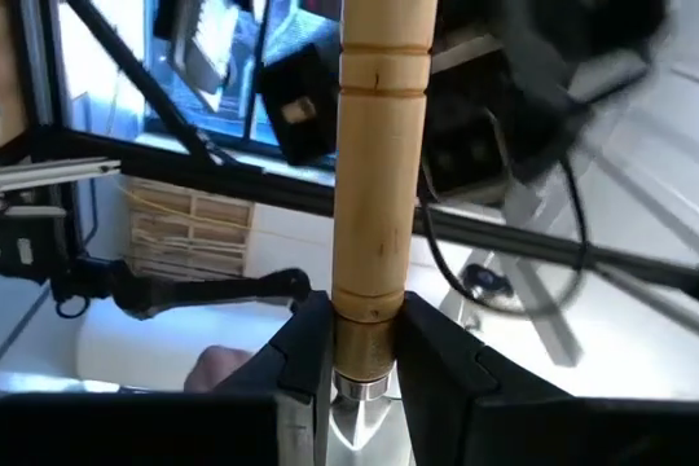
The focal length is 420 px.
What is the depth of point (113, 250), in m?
3.348
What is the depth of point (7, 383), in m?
2.176
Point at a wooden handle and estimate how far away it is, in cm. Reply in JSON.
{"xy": [386, 25], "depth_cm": 7.5}
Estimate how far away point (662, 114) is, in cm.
235.5
